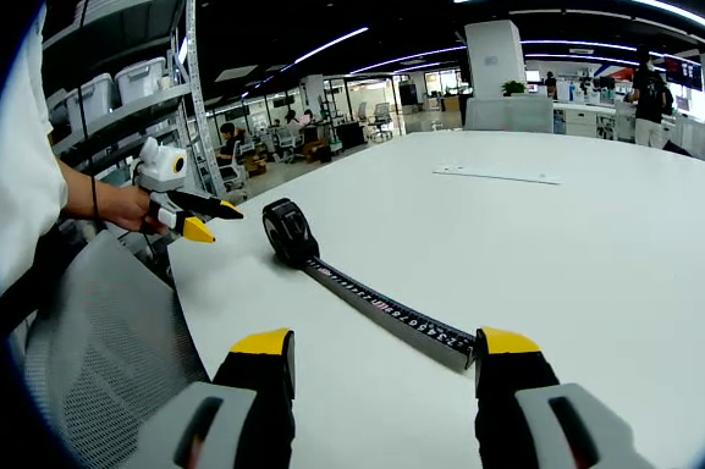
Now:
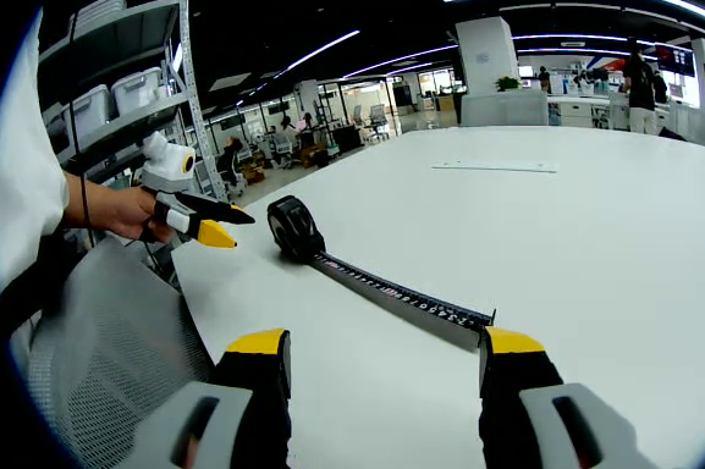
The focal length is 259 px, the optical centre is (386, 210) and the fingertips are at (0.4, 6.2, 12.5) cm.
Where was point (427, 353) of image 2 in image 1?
[414, 372]
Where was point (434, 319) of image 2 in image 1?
[423, 337]
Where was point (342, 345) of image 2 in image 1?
[331, 356]
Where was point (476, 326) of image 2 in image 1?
[465, 348]
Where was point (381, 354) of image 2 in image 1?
[369, 370]
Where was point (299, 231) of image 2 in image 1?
[293, 236]
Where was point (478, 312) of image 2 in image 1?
[468, 333]
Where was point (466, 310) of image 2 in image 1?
[456, 330]
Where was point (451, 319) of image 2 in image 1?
[440, 339]
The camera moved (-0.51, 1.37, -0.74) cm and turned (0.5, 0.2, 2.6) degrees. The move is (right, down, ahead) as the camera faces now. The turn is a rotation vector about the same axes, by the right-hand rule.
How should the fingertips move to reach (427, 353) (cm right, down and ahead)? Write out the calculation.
Same point in image 1: (414, 372)
Lens distortion: too large to triangulate
Depth by eye ≈ 17.7 cm
Right of the camera ≈ 3.1 cm
Down from the camera ≈ 11.1 cm
Offset = (right, down, depth) − fingertips = (3.1, 11.1, 17.7) − (0.4, 6.2, 12.5) = (2.7, 4.9, 5.2) cm
Between the fingers? no
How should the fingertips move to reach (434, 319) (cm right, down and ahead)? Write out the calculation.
Same point in image 1: (423, 337)
Lens distortion: too large to triangulate
Depth by eye ≈ 19.5 cm
Right of the camera ≈ 3.9 cm
Down from the camera ≈ 8.8 cm
Offset = (right, down, depth) − fingertips = (3.9, 8.8, 19.5) − (0.4, 6.2, 12.5) = (3.5, 2.6, 7.0) cm
Between the fingers? no
